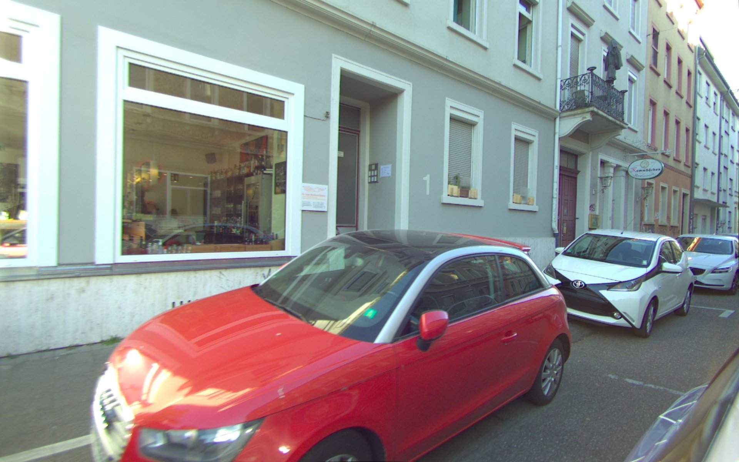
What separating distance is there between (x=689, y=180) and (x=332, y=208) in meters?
24.0

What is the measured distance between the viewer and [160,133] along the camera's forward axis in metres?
8.68

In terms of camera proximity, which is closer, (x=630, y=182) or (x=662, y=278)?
(x=662, y=278)

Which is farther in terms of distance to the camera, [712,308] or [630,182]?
[630,182]

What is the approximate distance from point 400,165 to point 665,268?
4.54m

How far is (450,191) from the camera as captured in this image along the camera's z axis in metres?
8.09

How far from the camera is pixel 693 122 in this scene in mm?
21467

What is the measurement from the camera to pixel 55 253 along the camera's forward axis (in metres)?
3.98

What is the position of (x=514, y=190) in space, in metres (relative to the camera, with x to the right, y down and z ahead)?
(3.84, -0.88, 9.77)

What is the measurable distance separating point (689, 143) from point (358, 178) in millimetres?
22857

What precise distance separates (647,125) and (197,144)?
58.0 feet

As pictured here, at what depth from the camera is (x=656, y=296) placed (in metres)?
5.65

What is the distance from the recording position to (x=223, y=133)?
853cm

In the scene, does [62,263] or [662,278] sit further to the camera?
[662,278]

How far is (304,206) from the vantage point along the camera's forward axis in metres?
5.87

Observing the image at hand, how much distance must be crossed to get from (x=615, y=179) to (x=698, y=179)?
12843 mm

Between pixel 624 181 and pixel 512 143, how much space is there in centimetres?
819

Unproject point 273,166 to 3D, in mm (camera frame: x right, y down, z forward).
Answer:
(-1485, -936, 6242)

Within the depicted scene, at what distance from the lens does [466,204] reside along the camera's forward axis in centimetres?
845

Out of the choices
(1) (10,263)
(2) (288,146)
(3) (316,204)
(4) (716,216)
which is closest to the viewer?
(1) (10,263)

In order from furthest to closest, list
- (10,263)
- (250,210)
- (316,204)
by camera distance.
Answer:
(250,210), (316,204), (10,263)

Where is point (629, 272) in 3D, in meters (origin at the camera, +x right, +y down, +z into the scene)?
(3.87, 0.64, 5.59)

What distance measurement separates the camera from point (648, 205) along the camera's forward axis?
17.4 metres
